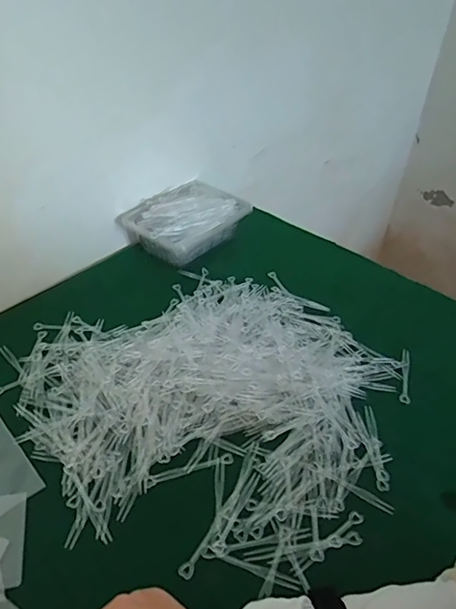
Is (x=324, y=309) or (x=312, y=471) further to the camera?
(x=324, y=309)

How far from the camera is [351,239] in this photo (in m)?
1.463

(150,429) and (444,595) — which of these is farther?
(150,429)

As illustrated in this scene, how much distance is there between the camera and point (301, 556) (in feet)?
1.384

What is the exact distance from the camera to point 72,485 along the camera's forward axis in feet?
1.527

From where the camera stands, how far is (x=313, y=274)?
0.818m

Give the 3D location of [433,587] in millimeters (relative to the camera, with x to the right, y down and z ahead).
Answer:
(153, 211, 364)

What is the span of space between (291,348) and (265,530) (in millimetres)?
213

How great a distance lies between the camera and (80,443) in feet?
1.632

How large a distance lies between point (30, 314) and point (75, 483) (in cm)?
27.5

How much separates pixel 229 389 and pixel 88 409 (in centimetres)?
15.3

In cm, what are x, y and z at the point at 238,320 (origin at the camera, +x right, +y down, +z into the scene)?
(1.4, 2.1, 62.4)

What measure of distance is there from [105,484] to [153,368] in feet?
0.449

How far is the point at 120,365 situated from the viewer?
0.565m

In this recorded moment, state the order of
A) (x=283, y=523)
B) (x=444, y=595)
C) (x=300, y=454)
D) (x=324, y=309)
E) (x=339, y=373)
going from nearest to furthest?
(x=444, y=595), (x=283, y=523), (x=300, y=454), (x=339, y=373), (x=324, y=309)

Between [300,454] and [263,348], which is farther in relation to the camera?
[263,348]

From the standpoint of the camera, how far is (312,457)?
49.6 cm

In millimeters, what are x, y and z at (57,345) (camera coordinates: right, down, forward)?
(-209, 50, 597)

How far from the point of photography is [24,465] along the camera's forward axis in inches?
18.88

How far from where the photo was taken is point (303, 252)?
81.7 centimetres

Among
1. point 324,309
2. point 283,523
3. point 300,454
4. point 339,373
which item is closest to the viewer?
point 283,523

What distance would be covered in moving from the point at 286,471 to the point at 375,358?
19.7cm

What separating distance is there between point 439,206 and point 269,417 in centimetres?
122.0
